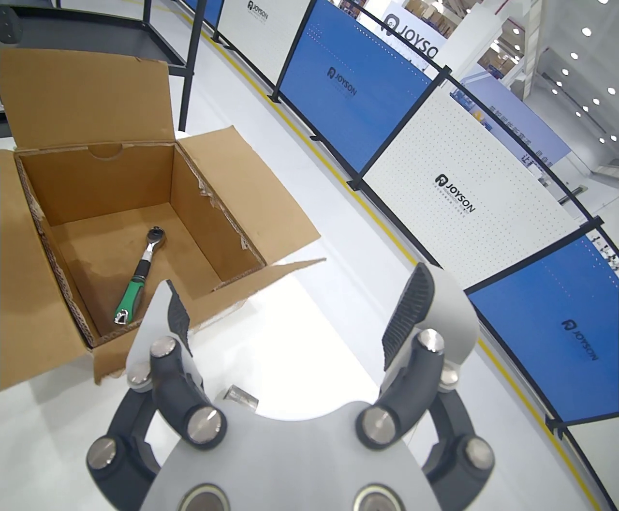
How far apart, point to point, are the spot at pixel (549, 293) and the spot at pixel (374, 259) in meters? 1.37 meters
I'd like to know how much farther the spot at pixel (278, 48) is than the spot at pixel (549, 293) from where the camera is. Report lengths in meters. 0.67 meters
how far away is the spot at pixel (386, 120) from the camera in this shot
Report lengths in meters. 2.07 meters
